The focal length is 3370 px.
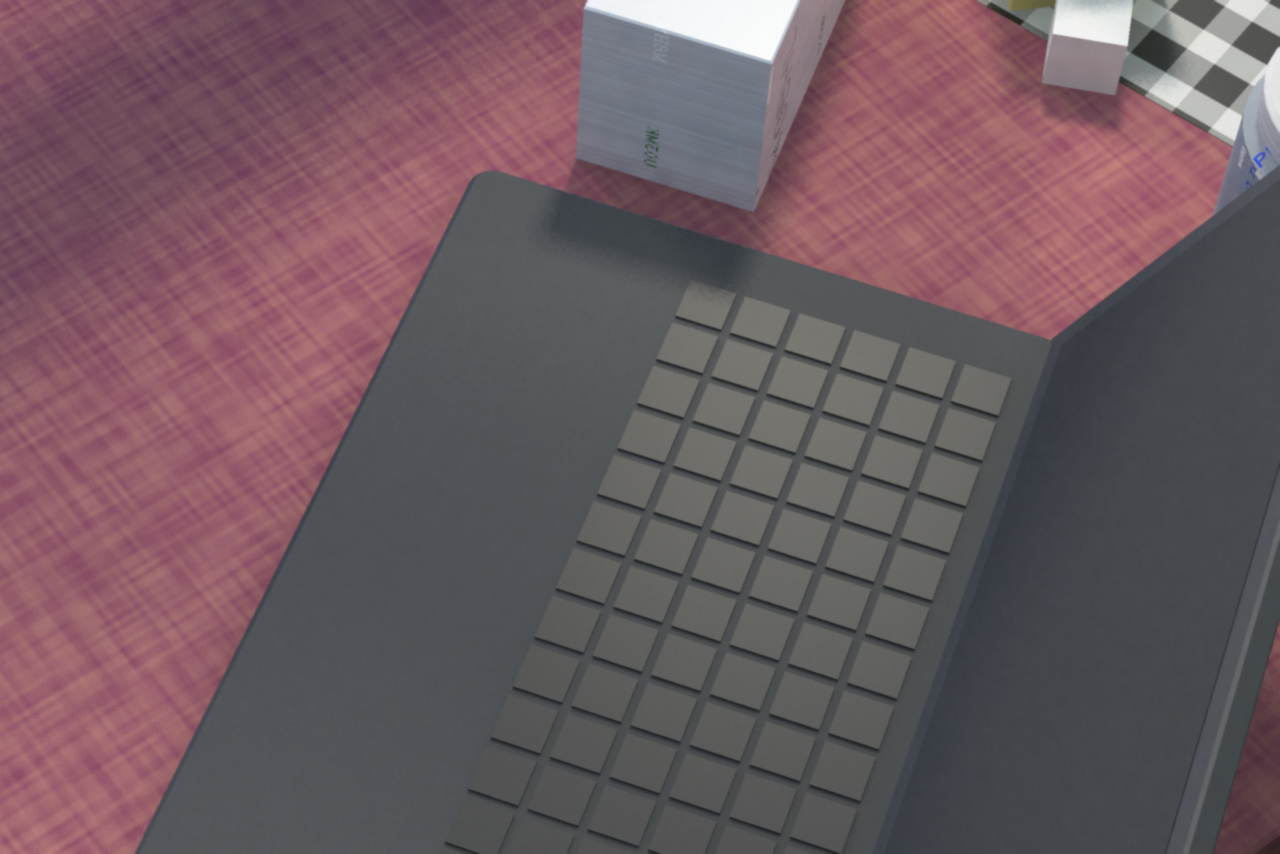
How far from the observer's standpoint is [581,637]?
3.402ft

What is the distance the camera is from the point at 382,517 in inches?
41.74

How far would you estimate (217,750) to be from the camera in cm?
100.9

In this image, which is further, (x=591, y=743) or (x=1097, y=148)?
(x=1097, y=148)

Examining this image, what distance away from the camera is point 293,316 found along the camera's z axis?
111.9 cm

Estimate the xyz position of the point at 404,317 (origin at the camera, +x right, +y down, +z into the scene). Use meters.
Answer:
(-0.077, -0.036, 1.107)

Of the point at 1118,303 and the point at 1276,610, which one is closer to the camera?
the point at 1276,610

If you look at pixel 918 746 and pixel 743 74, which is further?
pixel 743 74

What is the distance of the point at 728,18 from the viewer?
1101 mm

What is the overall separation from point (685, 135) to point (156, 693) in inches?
10.35

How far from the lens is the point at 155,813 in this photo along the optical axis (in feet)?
3.273

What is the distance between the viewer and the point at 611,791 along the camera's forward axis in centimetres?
100.6

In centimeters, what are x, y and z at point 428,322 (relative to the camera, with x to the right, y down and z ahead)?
(-6.9, -3.4, 110.5)

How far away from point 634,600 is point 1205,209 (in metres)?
0.264

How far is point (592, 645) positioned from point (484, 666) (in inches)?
1.34

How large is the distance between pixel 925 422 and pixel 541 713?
166 mm

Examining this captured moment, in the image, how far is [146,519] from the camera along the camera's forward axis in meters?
1.070

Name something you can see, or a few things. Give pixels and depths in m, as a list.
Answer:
- block [1087,44]: 1.174 m
